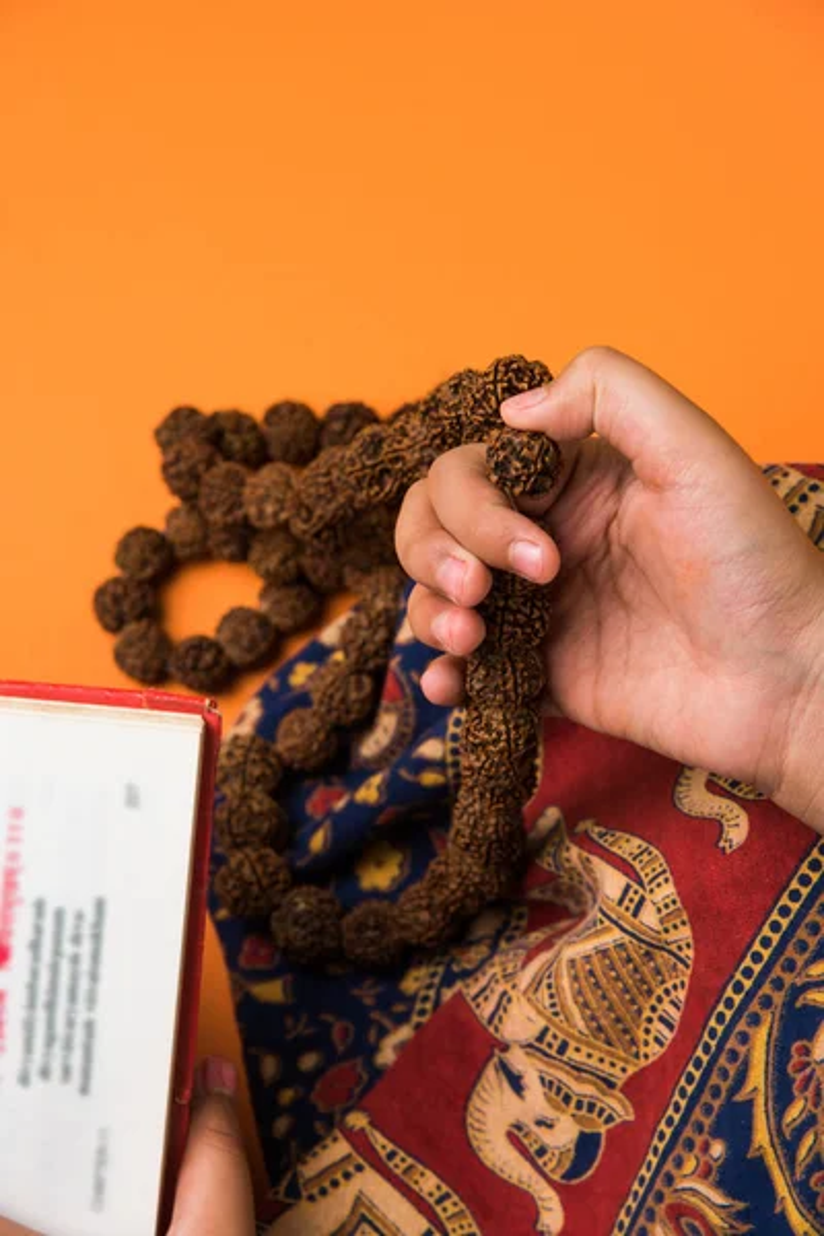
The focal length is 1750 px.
What depth would a depth sensor at the camera report for the rudraksha mala (cm)? -> The rudraksha mala appears at a camera distance of 48.5 centimeters.
